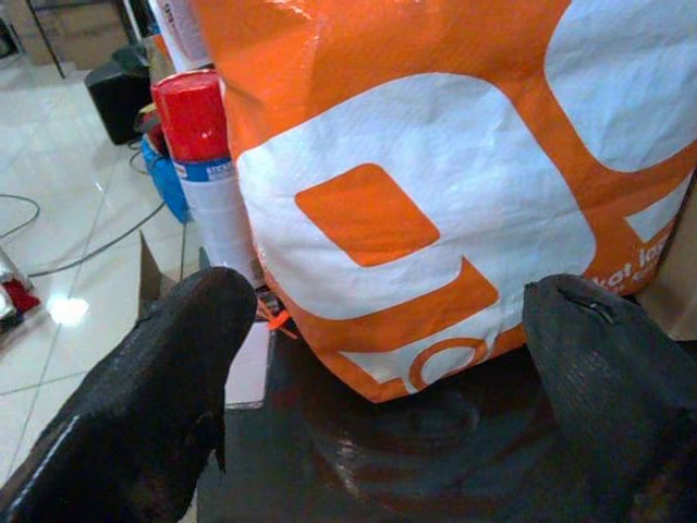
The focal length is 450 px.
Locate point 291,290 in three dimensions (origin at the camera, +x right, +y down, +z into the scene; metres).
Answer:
(-0.039, 0.018, 0.281)

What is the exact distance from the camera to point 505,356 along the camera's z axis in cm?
34.2

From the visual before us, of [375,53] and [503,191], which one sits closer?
[375,53]

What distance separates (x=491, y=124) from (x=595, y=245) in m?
0.12

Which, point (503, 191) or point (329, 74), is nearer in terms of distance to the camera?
point (329, 74)

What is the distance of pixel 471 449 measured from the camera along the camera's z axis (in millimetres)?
300

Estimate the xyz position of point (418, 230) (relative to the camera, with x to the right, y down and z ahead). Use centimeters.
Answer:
(3.5, -1.6, 23.3)

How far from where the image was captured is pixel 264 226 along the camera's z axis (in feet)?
0.84

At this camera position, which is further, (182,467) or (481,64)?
(481,64)

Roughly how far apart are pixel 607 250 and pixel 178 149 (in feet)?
1.00

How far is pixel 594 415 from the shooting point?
7.4 cm

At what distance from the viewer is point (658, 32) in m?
0.20

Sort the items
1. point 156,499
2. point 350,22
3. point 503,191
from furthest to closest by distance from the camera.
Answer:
point 503,191 > point 350,22 > point 156,499

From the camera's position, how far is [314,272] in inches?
10.10

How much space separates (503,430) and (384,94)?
0.782 feet

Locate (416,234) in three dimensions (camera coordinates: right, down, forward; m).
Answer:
(0.034, -0.014, 0.235)

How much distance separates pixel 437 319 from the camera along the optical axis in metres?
0.27

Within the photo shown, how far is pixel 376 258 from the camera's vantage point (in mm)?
242

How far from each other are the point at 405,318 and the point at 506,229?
0.08 m

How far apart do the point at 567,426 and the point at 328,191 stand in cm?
16.2

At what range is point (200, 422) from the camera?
0.07 metres

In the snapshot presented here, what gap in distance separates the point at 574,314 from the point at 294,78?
163 mm

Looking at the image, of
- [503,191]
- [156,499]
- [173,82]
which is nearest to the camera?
[156,499]
